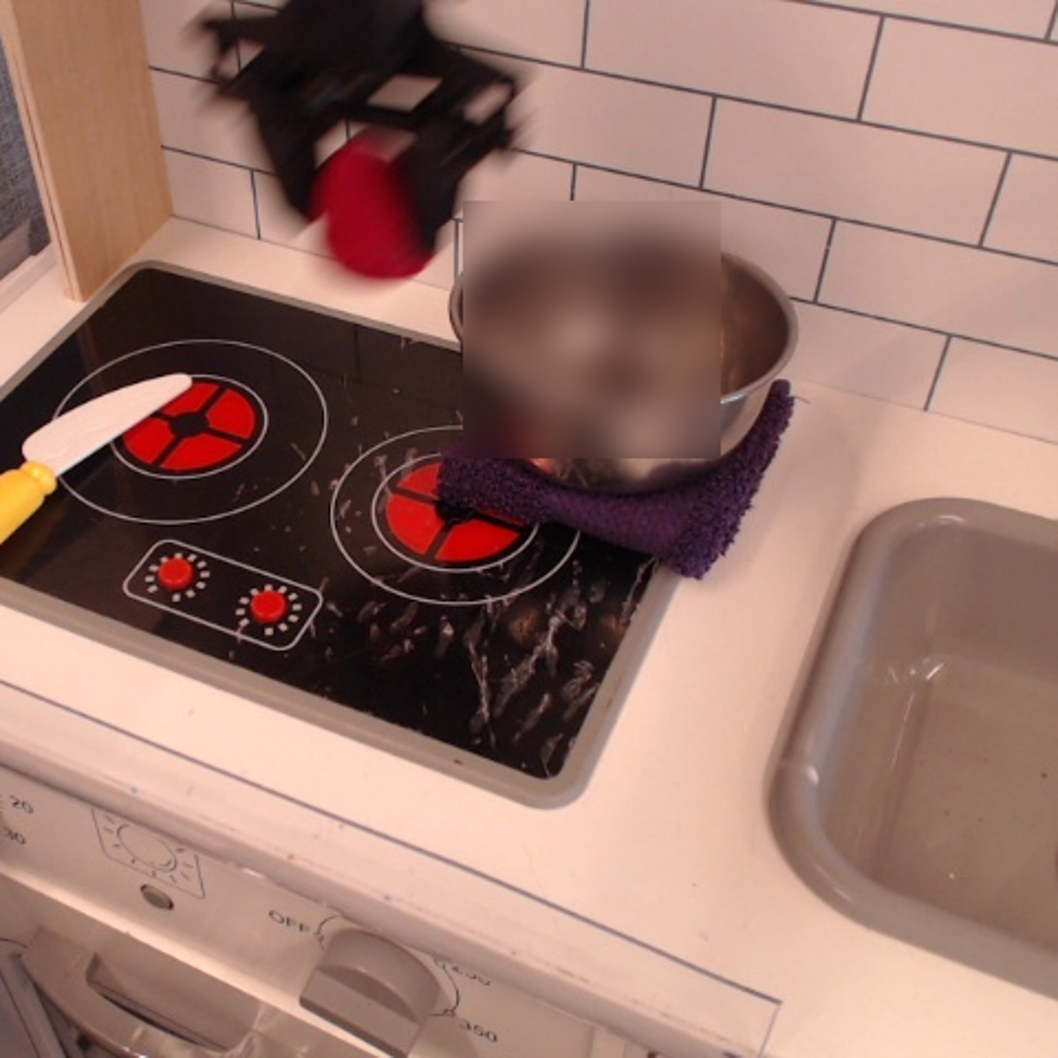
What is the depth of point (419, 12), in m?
0.398
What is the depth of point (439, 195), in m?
0.412
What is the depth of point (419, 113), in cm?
40.5
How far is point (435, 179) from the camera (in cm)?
40.7
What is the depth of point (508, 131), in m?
0.398
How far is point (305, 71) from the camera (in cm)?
42.0
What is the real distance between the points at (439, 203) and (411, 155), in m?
0.019
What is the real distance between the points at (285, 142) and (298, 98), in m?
0.014
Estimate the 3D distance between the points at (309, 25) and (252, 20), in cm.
3.1
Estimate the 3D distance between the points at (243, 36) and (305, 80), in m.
0.024
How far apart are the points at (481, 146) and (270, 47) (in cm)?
6.9
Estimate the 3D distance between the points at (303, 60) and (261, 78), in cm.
2.2
